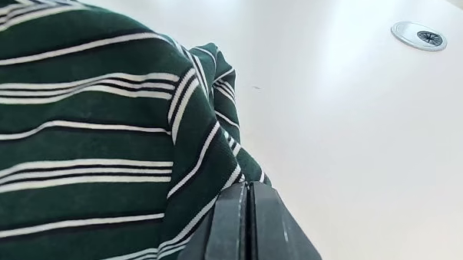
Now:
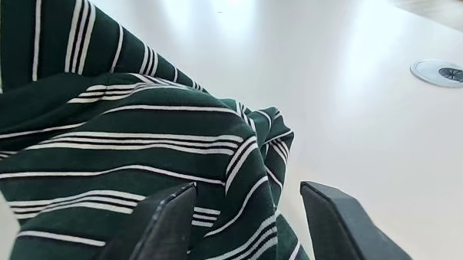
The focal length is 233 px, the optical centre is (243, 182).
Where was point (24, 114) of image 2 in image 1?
out of view
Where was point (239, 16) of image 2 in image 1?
out of view
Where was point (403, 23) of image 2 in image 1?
out of view
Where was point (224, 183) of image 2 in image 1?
moved
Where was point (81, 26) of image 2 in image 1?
out of view
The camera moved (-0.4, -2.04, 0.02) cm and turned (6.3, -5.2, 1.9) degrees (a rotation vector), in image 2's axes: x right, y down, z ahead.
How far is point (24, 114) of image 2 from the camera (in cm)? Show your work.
Same point in image 1: out of view, so can't triangulate
Depth by eye ≈ 12.9 cm
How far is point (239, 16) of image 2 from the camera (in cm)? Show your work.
Same point in image 1: out of view, so can't triangulate
Depth by eye ≈ 36.8 cm
